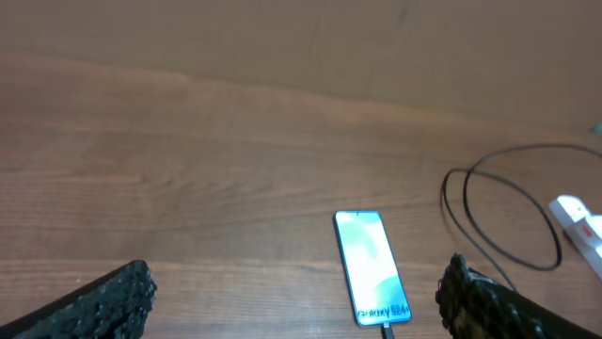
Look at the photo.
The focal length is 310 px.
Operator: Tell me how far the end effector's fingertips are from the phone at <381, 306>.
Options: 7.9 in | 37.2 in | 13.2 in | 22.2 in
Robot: 13.2 in
